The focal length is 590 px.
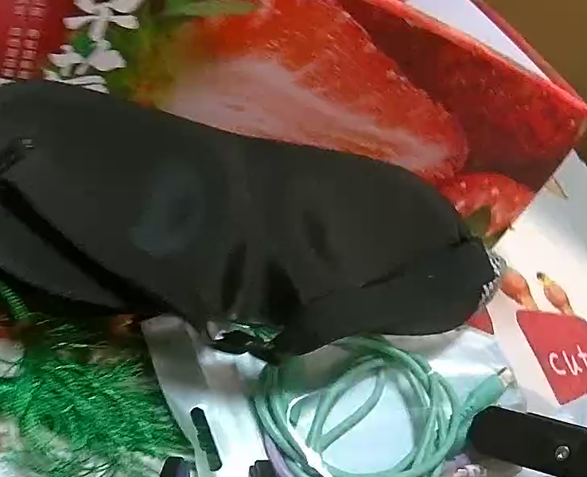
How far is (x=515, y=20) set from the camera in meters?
0.744

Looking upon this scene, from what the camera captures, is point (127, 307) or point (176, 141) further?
point (176, 141)

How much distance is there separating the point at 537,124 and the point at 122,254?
8.47 inches

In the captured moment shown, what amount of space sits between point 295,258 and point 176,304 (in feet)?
0.190

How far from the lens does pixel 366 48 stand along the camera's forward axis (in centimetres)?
24.6

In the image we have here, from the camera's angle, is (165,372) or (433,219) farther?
(433,219)

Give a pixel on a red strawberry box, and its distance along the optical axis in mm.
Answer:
(266,58), 243 mm

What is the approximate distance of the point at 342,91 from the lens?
0.851 ft

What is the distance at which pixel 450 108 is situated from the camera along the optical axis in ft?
0.896

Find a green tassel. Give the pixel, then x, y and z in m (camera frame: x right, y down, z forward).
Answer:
[75,408], at (-0.070, 0.054, 0.178)

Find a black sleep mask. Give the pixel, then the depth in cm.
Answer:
[211,225], 21.6 cm

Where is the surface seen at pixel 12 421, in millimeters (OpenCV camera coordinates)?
(-89, 57, 169)

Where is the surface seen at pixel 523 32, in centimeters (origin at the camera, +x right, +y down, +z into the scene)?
(32.0, -29.1, 74.7)

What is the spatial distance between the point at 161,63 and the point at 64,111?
5.7 cm

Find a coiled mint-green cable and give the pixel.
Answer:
(354, 416)

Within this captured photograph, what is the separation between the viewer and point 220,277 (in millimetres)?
211

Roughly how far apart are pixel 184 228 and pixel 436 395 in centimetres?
11.3

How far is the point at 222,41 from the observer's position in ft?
0.768

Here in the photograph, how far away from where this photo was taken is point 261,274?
0.733ft

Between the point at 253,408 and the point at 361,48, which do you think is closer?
the point at 253,408

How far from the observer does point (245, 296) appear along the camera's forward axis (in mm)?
216
